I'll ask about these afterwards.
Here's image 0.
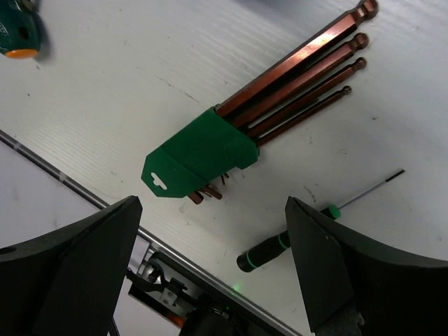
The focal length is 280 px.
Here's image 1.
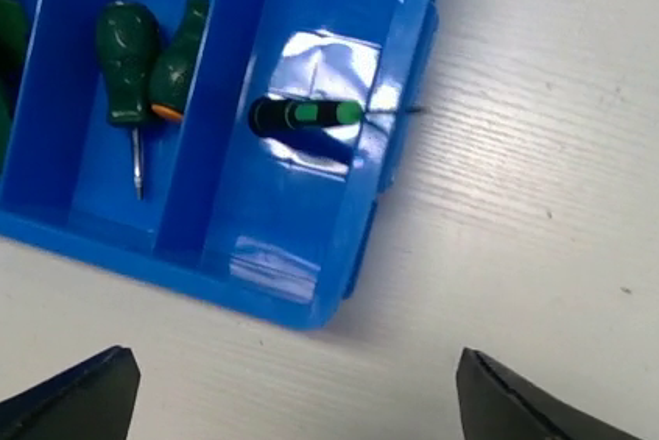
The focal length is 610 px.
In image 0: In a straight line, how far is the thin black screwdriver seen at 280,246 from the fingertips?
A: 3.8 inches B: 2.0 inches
A

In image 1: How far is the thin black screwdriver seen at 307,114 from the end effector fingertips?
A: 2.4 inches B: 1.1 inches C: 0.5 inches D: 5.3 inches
D

